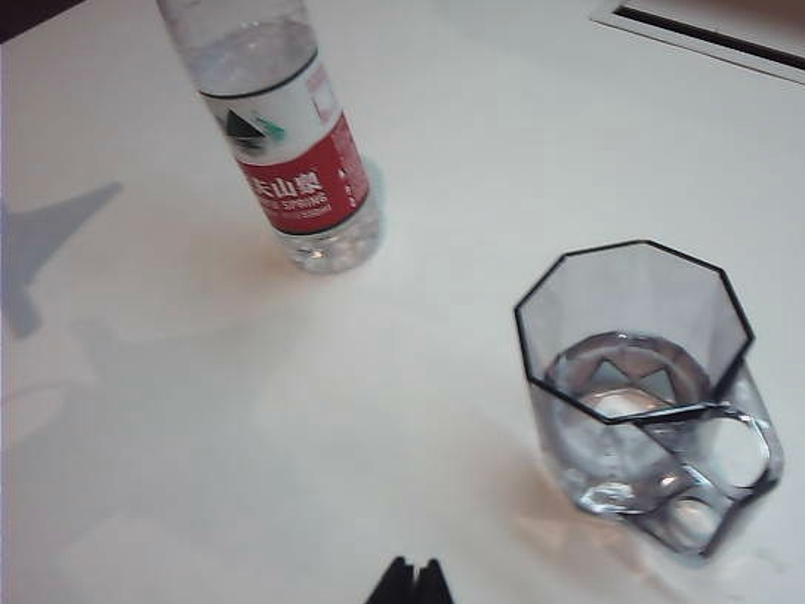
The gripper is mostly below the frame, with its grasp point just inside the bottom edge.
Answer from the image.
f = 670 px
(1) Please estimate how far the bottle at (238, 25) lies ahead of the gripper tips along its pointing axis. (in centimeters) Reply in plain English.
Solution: 24.0 cm or so.
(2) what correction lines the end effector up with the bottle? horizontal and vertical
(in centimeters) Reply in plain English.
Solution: Shift 9.7 cm left and 4.1 cm up.
